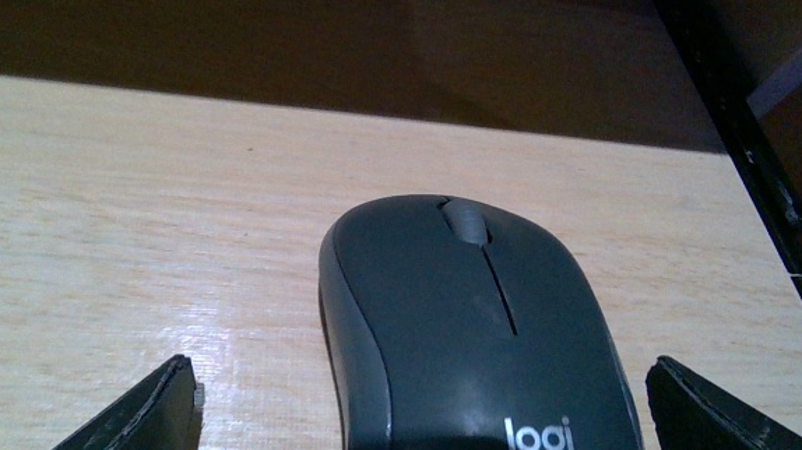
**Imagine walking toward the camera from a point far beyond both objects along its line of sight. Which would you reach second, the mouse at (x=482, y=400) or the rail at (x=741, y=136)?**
The mouse

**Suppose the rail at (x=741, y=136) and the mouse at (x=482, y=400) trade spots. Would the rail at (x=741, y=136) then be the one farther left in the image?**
Yes

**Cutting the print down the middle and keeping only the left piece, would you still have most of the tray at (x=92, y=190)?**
Yes

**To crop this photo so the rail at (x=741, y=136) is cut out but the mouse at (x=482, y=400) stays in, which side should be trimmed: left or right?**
Right

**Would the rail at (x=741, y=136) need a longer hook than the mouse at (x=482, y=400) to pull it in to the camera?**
Yes

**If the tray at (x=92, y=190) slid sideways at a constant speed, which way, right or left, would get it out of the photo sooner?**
Left

